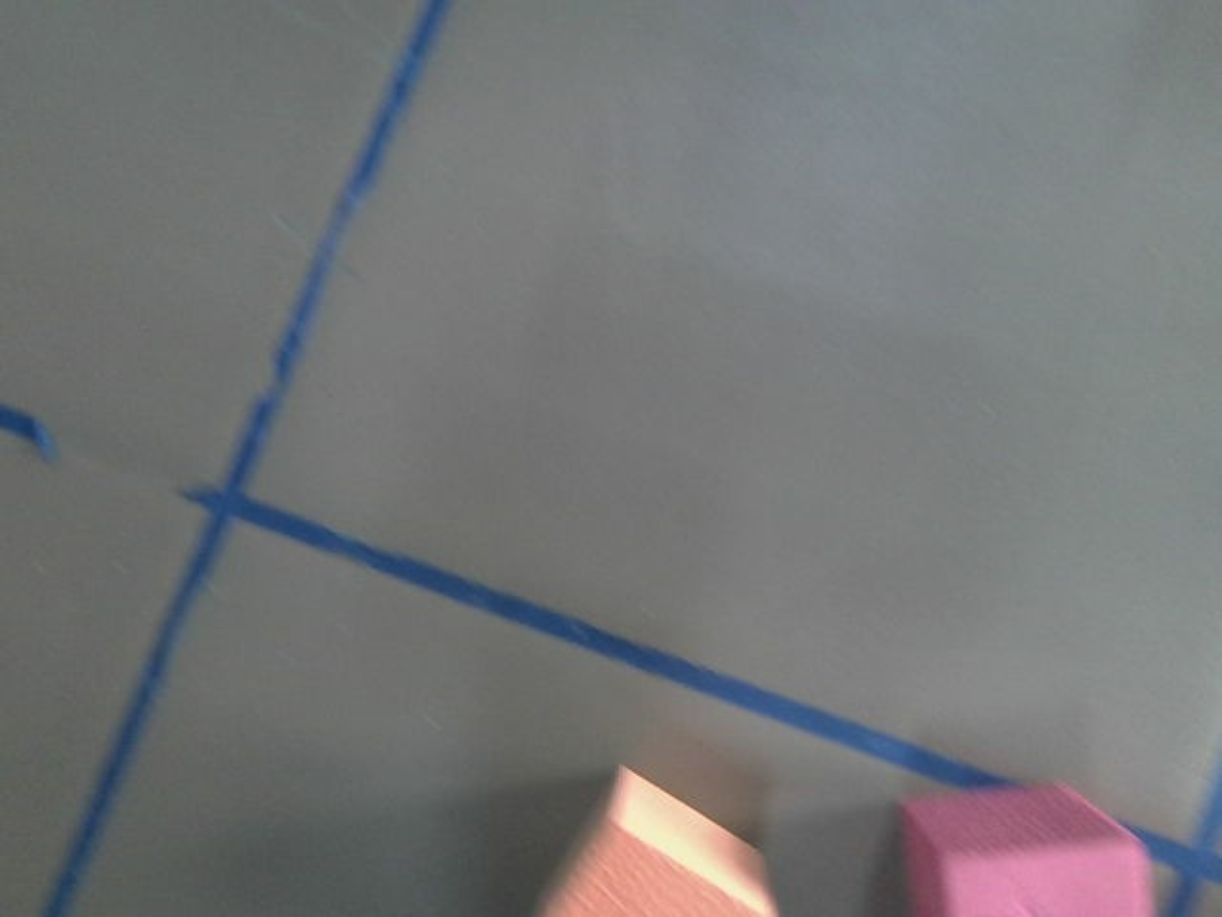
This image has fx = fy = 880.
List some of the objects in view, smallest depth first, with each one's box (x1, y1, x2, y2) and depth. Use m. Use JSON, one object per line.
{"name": "pink cube", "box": [903, 785, 1153, 917], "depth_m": 0.273}
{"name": "orange block", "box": [538, 768, 777, 917], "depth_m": 0.278}

